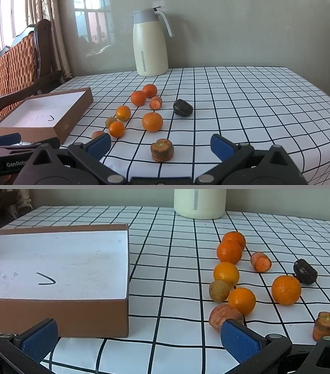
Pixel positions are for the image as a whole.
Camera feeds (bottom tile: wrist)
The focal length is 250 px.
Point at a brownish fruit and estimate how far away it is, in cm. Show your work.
Position in the image: (219, 290)
Edges: (213, 300), (224, 280)
Size in pixels = √((224 − 213)² + (300 − 280)²) = 23 px
Real size ≈ 2.6 cm
Depth = focal length × real size / size in pixels = 250 × 2.6 / 23 = 28.3 cm
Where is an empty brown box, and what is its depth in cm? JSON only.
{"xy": [13, 310], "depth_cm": 21.8}
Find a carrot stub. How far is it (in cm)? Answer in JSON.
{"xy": [326, 325], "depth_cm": 19.9}
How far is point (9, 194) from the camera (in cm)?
68.6
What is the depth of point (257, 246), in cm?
44.4
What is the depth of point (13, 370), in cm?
7.0
